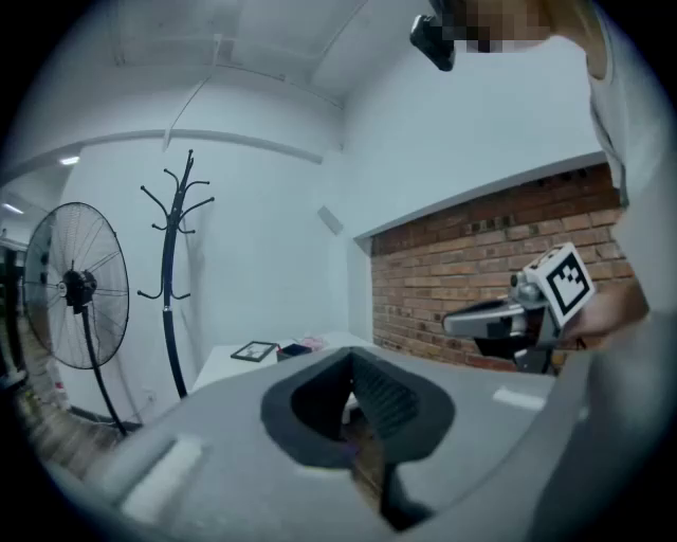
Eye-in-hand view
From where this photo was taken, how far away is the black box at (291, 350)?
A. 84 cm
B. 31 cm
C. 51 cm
C. 51 cm
